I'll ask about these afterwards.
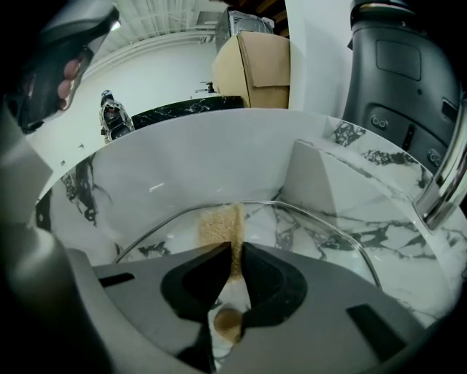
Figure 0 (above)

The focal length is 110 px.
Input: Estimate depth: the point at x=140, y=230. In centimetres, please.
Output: 12.2 cm or so.
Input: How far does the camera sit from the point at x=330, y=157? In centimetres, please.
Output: About 10.2 cm.
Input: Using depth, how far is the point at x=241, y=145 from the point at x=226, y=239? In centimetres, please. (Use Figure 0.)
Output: ~10.3 cm
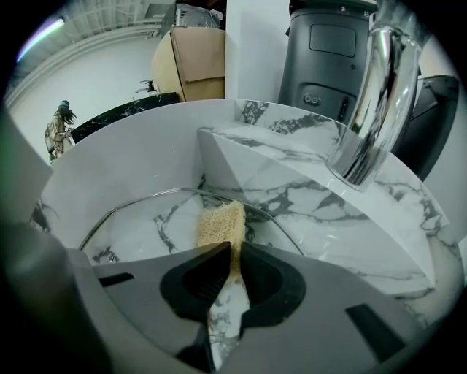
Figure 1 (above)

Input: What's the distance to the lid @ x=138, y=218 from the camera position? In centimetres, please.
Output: About 15.4 cm.
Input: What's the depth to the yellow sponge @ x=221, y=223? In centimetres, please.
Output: The depth is 11.9 cm.
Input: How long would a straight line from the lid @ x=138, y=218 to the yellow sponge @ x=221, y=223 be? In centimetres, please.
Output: That's roughly 15.8 cm.
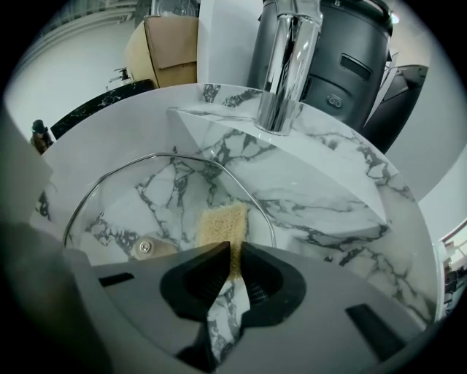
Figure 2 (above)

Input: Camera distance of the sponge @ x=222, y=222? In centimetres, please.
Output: I'd say 11.9 cm.
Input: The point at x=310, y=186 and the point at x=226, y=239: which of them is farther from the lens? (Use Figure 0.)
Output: That would be the point at x=310, y=186.
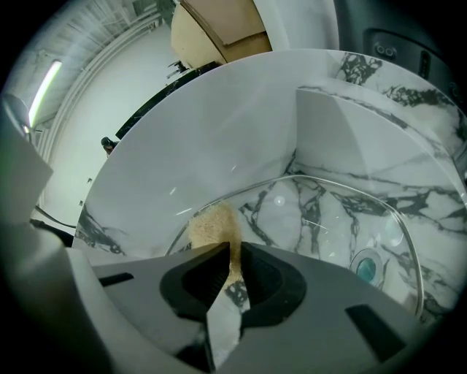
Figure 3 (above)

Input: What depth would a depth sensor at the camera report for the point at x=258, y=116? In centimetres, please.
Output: Depth: 9.0 cm.
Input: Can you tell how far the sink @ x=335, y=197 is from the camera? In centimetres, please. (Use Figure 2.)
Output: The sink @ x=335, y=197 sits about 8.9 cm away.
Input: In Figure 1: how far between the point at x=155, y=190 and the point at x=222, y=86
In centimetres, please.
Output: Around 58.4 cm.
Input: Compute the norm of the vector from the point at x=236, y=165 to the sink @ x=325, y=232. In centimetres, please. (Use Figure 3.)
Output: Somewhere around 14.5 cm.
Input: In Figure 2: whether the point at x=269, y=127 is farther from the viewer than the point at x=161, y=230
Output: No.
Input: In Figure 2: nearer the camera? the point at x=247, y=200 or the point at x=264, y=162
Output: Pretty sure it's the point at x=264, y=162.
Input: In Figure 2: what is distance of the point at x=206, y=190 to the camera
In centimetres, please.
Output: Looks like 21.6 cm.
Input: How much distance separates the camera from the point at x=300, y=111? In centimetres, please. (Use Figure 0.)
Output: Roughly 11.6 cm from the viewpoint.
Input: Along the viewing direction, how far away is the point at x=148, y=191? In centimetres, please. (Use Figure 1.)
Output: Close to 14.6 cm.
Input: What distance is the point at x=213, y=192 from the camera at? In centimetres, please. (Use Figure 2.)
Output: It's 21.3 cm away.
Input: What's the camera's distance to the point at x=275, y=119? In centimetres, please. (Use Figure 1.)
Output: Around 13.9 cm.
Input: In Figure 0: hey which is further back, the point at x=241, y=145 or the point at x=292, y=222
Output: I'd go with the point at x=292, y=222.
